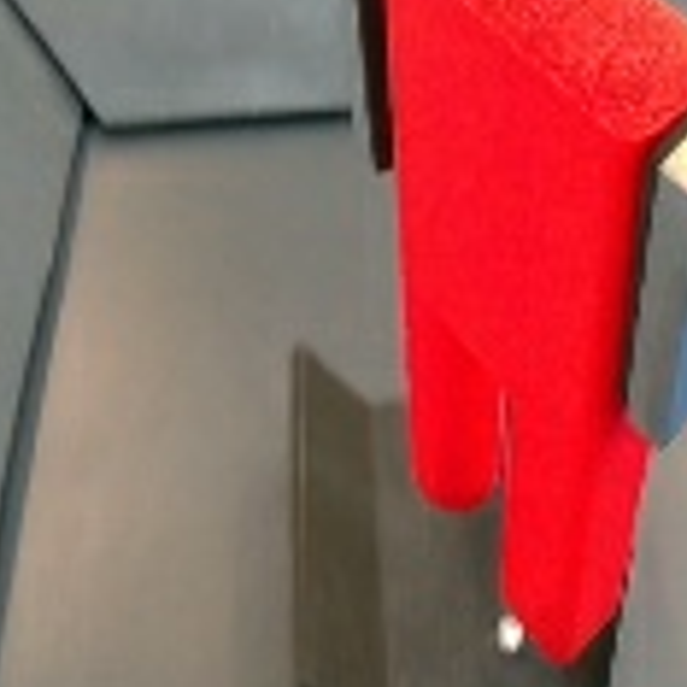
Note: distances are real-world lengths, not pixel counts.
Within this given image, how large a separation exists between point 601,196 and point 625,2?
21 mm

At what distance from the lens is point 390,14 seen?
13.5cm

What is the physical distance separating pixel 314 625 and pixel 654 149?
224 millimetres

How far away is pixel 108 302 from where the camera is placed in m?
0.46

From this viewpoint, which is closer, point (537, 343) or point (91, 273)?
point (537, 343)

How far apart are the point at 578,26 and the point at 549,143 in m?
0.01

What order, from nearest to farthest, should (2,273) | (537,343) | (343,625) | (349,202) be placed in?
(537,343) → (343,625) → (2,273) → (349,202)

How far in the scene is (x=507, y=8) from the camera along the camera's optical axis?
0.12 metres

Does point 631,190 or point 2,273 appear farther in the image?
point 2,273

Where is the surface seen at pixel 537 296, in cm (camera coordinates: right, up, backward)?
(2.8, 0.5, -13.0)

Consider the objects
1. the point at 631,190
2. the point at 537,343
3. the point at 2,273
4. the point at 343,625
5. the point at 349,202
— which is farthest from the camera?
the point at 349,202

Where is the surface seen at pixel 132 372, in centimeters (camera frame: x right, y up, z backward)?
(-9.2, -1.1, -42.8)

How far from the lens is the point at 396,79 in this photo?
140mm

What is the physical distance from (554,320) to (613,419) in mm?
16

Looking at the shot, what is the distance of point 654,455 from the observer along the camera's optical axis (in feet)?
1.22

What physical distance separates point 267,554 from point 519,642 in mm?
105

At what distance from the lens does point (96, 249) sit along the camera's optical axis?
47.8cm

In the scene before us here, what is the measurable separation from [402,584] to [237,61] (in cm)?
27.0

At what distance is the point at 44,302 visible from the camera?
46.0 centimetres

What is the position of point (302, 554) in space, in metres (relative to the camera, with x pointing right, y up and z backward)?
(-0.013, -0.055, -0.318)

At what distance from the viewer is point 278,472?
0.39m

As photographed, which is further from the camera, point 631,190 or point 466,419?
point 466,419

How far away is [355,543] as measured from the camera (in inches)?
13.49
